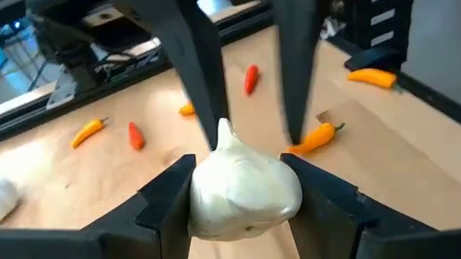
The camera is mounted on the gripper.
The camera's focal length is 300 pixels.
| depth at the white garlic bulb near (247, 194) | 3.1 in |
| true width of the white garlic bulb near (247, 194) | 1.2 in |
